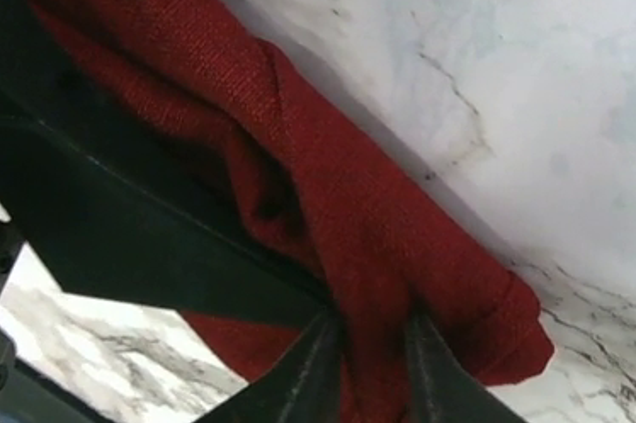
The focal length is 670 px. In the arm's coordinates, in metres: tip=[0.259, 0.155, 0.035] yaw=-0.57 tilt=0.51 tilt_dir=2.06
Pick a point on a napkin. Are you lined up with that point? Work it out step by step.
Napkin: pixel (363, 223)
Going straight down, the gripper lands at: (372, 331)
Error right in the picture ~ -0.003 m
Error up in the picture ~ 0.025 m
Picture right, in the arm's axes = (cos(yaw), sin(yaw)) = (cos(-0.57), sin(-0.57)) = (0.842, -0.540)
Picture up, in the arm's axes = (-sin(yaw), cos(yaw)) = (0.540, 0.842)
Move = error right * picture right + error up * picture up = -0.003 * (0.842, -0.540) + 0.025 * (0.540, 0.842) = (0.011, 0.023) m
Goal = tip + move = (0.259, 0.155) + (0.011, 0.023) = (0.270, 0.178) m
Length of the move = sqrt(0.011**2 + 0.023**2) = 0.025 m
Lined up (within 0.02 m)? 0.025 >= 0.02, so no
